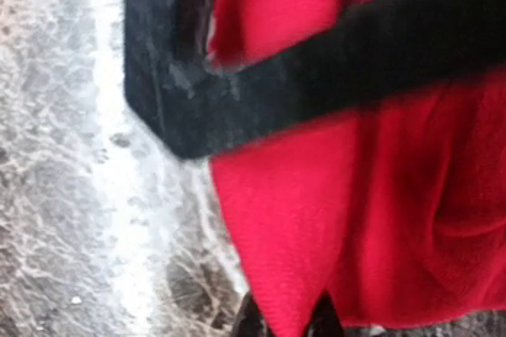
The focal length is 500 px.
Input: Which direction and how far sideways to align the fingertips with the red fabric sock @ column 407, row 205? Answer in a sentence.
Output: To be in line with the red fabric sock @ column 407, row 205, the fingertips should slide 27 mm to the right.
